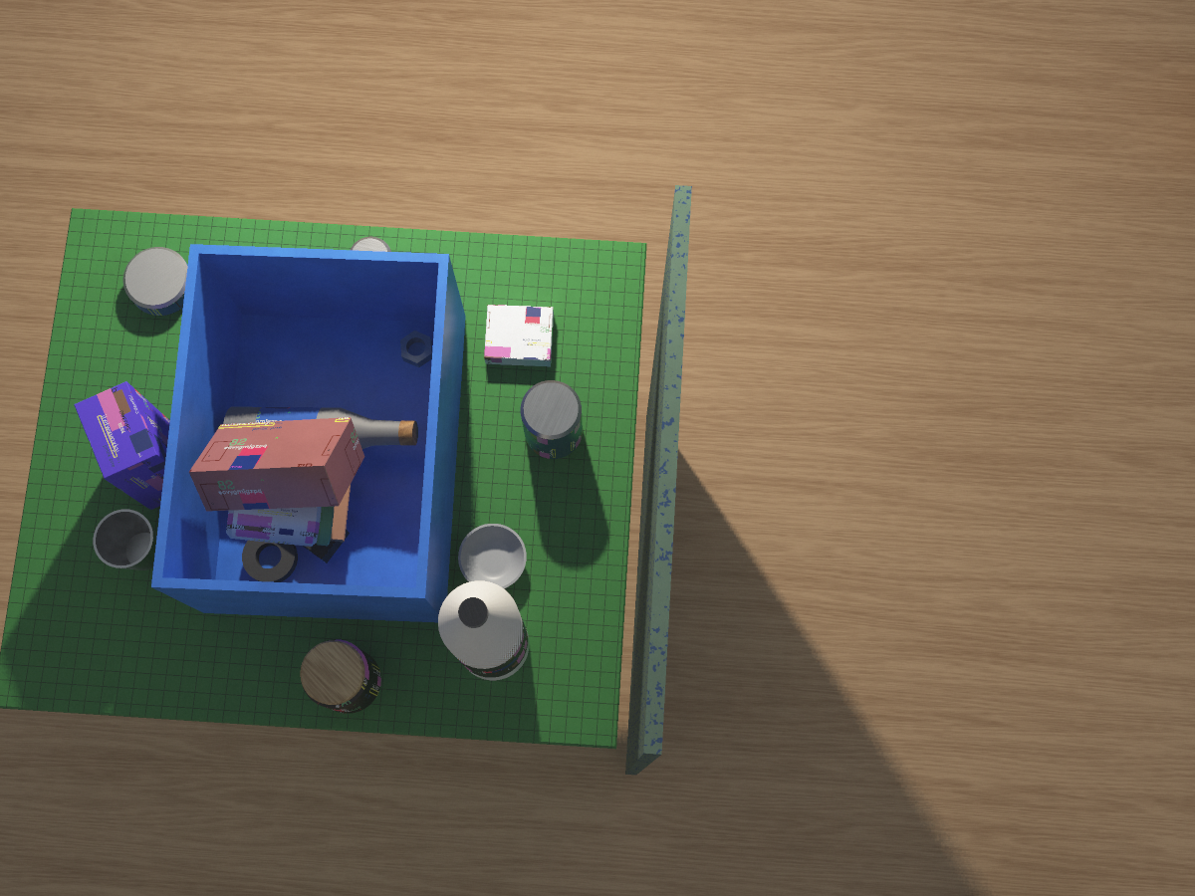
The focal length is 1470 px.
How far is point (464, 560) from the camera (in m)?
1.81
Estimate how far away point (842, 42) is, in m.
3.02
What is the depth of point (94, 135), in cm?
296.6
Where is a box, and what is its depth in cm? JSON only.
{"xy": [519, 336], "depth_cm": 187.3}
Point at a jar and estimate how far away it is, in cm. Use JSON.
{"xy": [283, 525], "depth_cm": 170.6}
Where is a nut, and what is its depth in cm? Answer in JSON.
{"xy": [411, 340], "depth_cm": 188.4}
